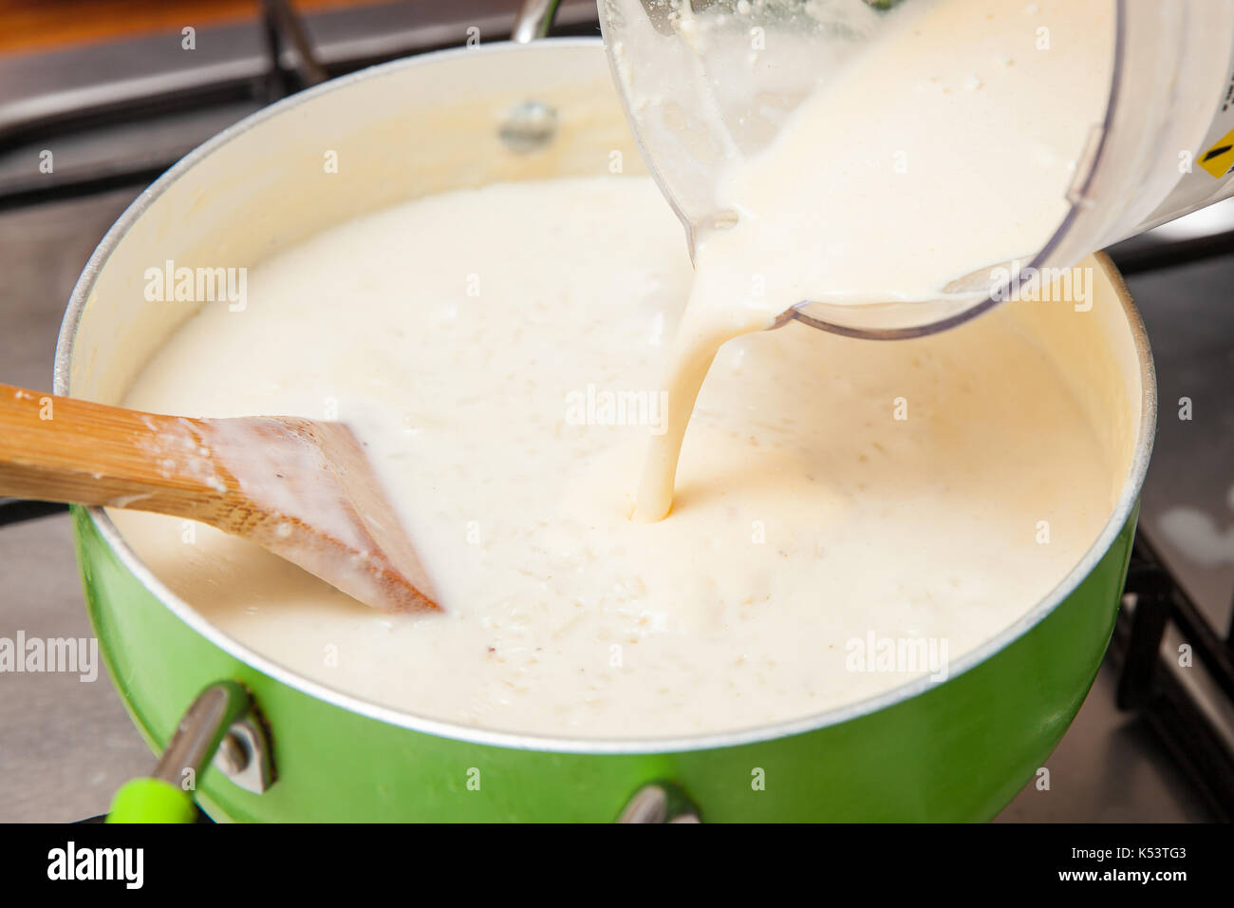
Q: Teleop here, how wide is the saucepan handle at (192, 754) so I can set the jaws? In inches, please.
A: I'd say 0.8 inches.
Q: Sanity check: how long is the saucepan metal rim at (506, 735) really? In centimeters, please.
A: Roughly 21.1 centimeters.
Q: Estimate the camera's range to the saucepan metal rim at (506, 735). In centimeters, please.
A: 37.9 centimeters or so.
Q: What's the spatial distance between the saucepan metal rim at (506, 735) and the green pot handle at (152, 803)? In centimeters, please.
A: Around 6.9 centimeters, point to point.
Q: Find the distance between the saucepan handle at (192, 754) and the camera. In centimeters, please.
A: 38.6 centimeters, roughly.
